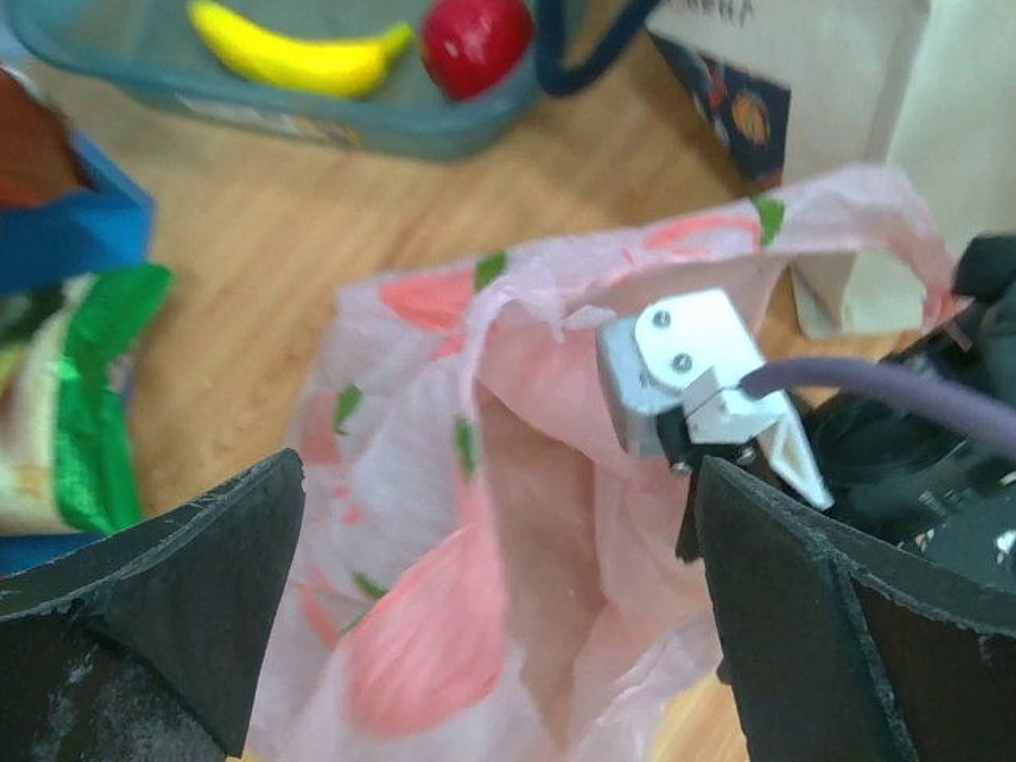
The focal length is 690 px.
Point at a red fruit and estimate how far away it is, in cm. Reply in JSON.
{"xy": [473, 51], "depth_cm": 41.7}
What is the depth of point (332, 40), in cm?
50.4
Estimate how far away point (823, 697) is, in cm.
9.0
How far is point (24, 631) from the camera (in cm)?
6.2
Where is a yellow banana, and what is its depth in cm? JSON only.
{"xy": [329, 67], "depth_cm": 45.9}
